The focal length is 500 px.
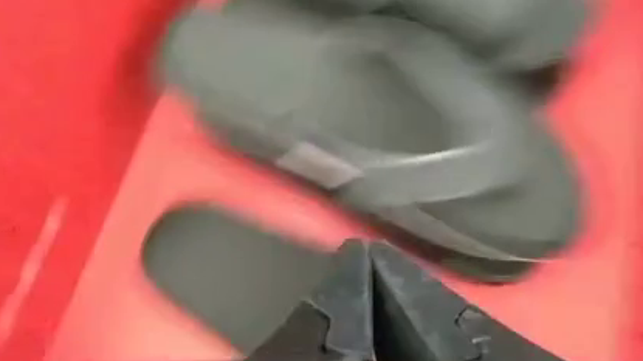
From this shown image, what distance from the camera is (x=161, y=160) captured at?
1.240 feet

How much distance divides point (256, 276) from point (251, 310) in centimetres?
2.3

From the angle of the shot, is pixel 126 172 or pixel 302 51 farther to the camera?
pixel 126 172

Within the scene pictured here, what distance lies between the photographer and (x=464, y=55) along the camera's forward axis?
29.0 cm

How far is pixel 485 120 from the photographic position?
0.849 ft

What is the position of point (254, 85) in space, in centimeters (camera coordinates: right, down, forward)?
(-3.8, -5.3, 28.2)

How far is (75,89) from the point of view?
28.9 cm

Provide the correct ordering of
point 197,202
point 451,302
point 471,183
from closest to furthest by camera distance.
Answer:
point 451,302
point 471,183
point 197,202

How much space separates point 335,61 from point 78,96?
0.502ft

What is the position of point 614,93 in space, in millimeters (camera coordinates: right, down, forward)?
(224, -66, 380)

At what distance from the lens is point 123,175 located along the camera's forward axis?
371 mm

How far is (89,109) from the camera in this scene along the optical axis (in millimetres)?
308

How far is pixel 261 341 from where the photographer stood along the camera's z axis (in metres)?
0.334

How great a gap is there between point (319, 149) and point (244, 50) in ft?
0.247

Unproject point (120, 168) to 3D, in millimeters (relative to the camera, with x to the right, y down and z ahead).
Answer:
(-146, -9, 364)

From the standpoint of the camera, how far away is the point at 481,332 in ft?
0.219

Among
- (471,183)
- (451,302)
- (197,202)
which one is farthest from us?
(197,202)

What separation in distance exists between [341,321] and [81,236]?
32.5 cm

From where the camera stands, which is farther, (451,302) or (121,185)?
(121,185)

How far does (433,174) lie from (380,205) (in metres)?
0.036

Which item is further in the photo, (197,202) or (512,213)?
(197,202)

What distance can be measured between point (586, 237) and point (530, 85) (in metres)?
0.120

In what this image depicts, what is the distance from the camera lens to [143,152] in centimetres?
37.9
